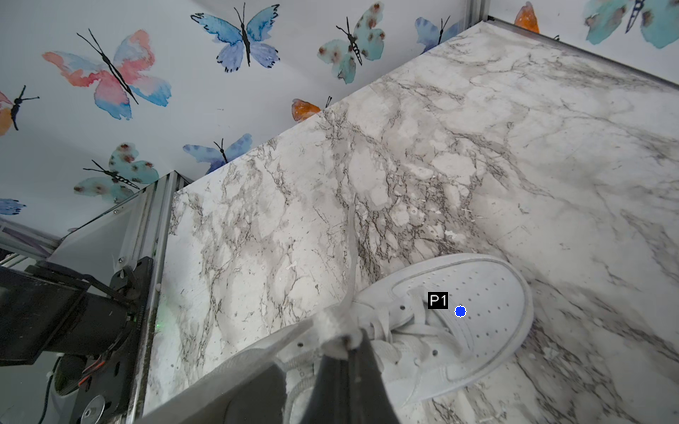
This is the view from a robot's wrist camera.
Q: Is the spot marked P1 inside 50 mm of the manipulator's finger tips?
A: No.
